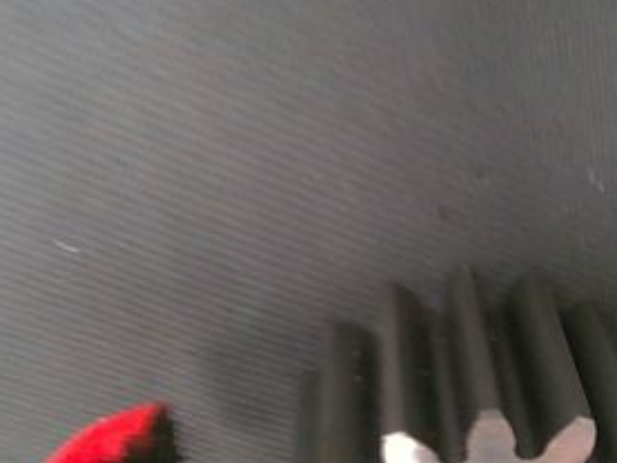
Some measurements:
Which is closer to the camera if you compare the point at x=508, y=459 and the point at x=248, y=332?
point at x=508, y=459

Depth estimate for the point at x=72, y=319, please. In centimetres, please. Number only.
10.0

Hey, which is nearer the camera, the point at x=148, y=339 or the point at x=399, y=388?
point at x=399, y=388

